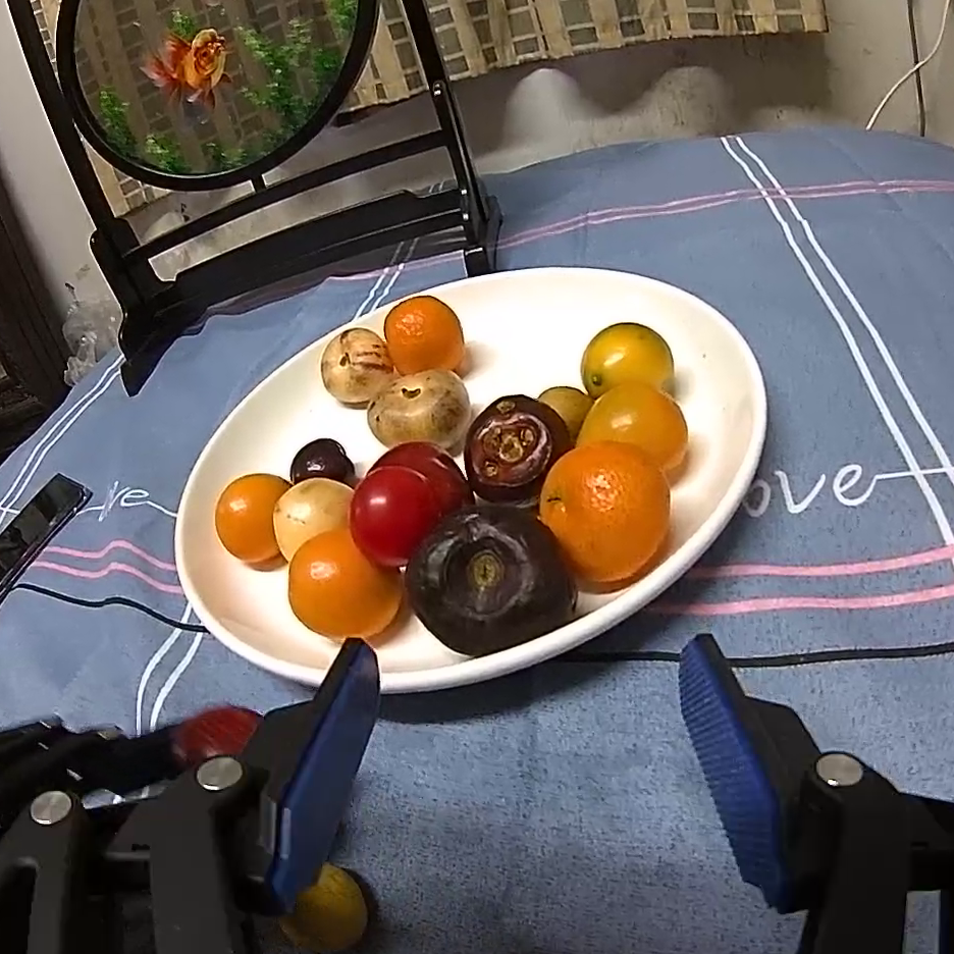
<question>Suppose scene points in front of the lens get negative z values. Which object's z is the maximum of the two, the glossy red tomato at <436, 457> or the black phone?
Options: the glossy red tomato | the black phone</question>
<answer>the glossy red tomato</answer>
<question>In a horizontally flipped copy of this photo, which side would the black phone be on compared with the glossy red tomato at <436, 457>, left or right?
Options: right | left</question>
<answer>right</answer>
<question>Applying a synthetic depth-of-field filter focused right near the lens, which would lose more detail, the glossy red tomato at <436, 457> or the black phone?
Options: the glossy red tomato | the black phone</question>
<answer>the black phone</answer>
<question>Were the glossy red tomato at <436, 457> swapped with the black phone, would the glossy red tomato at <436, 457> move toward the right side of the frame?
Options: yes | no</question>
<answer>no</answer>
